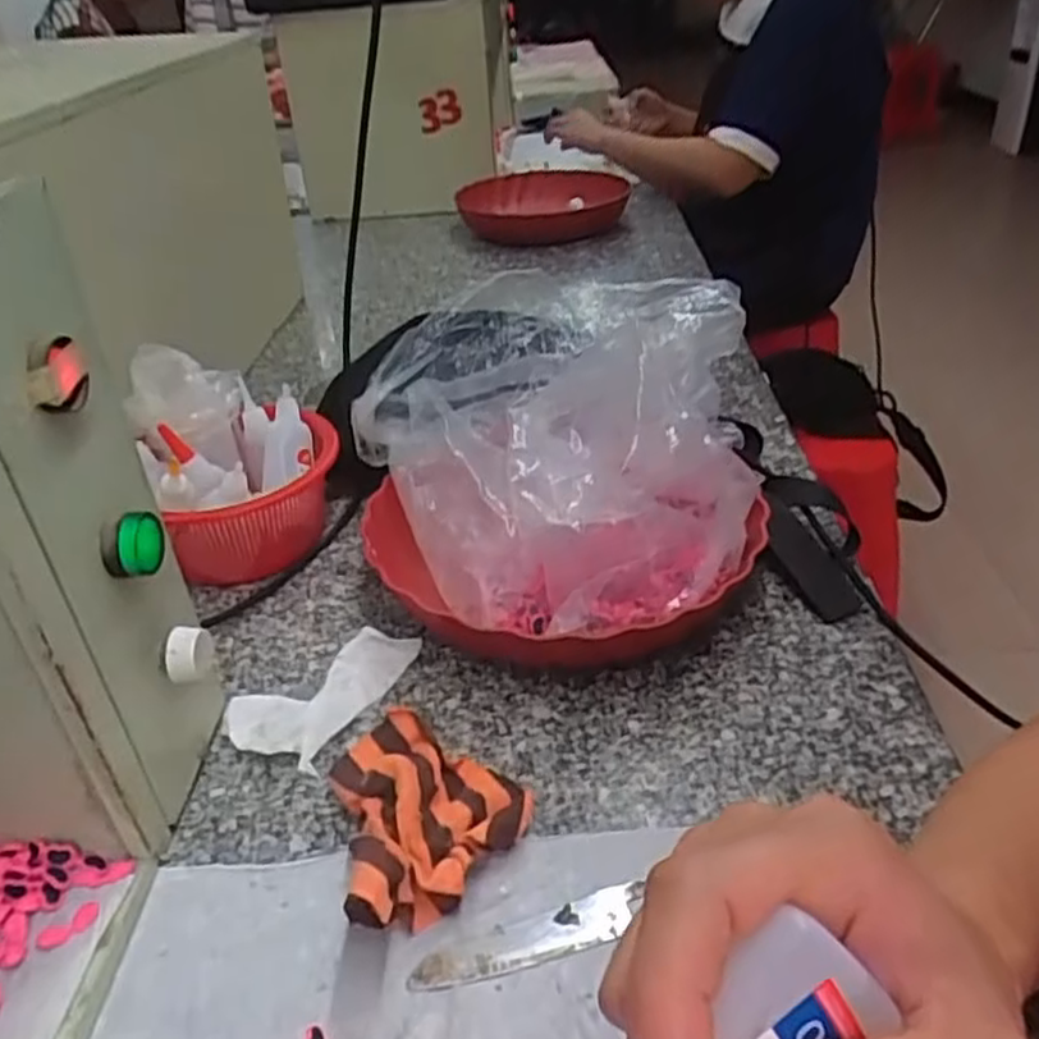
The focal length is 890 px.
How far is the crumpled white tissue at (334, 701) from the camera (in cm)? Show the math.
Edge pixels: (223, 730), (421, 640)
Real span ≈ 12.1 cm
Apparent span = √((421 - 223)² + (730 - 640)²) = 217 px
Distance from the camera = focal length · real span / apparent span = 890 · 12.1 / 217 = 49.6 cm
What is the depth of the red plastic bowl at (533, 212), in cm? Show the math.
Edge pixels: (455, 204), (627, 204)
Real span ≈ 24.2 cm
Apparent span = 627 - 455 = 172 px
Distance from the camera = focal length · real span / apparent span = 890 · 24.2 / 172 = 125.2 cm
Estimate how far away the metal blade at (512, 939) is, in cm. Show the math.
Edge pixels: (407, 985), (640, 903)
Real span ≈ 10.3 cm
Apparent span = √((640 - 407)² + (985 - 903)²) = 247 px
Distance from the camera = focal length · real span / apparent span = 890 · 10.3 / 247 = 37.1 cm
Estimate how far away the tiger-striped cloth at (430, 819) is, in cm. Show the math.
Edge pixels: (491, 769), (350, 922)
Real span ≈ 9.6 cm
Apparent span = √((491 - 350)² + (922 - 769)²) = 208 px
Distance from the camera = focal length · real span / apparent span = 890 · 9.6 / 208 = 41.1 cm
